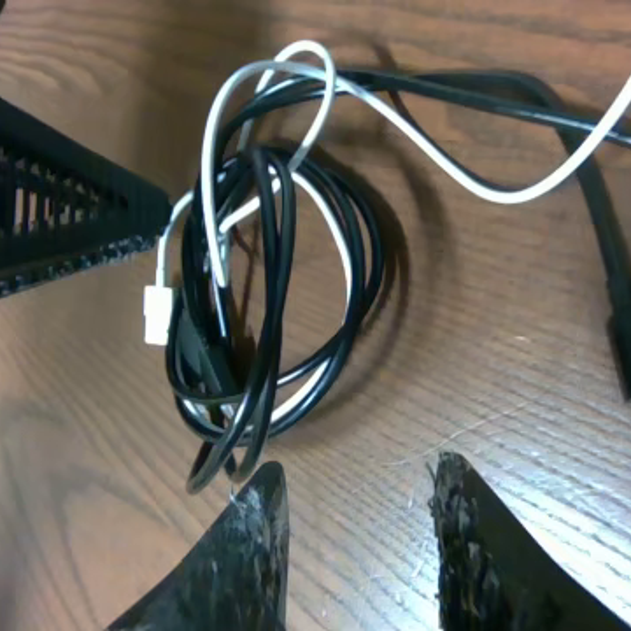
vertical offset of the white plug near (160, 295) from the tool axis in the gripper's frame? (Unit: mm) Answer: down 28
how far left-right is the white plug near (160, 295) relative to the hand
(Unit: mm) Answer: left 85
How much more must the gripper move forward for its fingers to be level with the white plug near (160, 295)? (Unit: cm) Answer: 16.3
